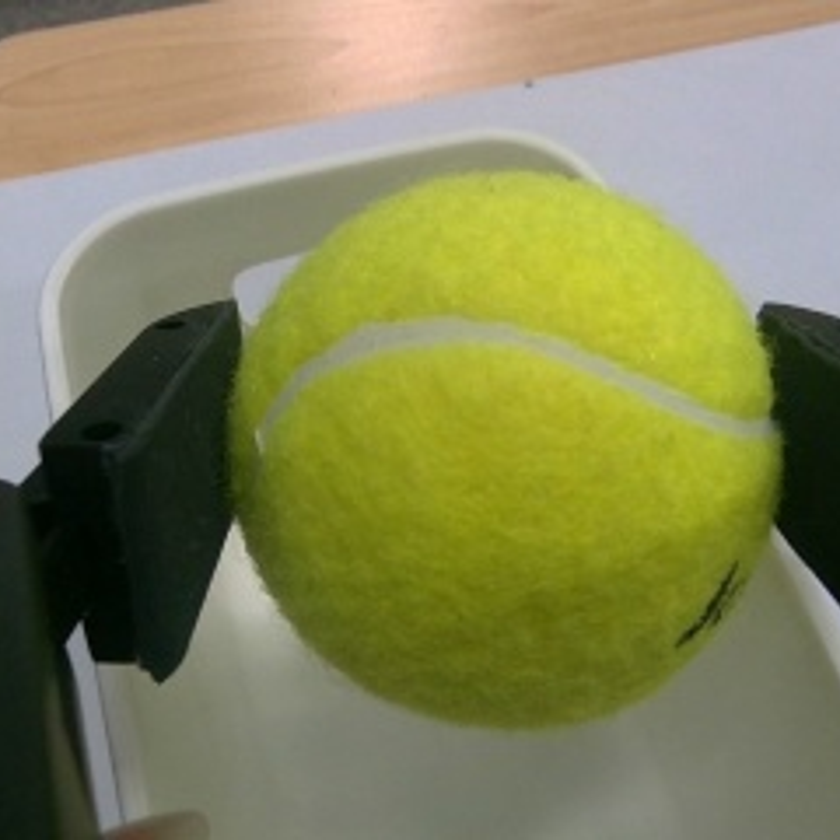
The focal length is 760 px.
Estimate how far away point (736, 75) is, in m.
0.29
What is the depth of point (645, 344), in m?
0.08
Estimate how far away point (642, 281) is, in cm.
8.5
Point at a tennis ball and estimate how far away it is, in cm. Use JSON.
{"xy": [505, 439], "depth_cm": 7.8}
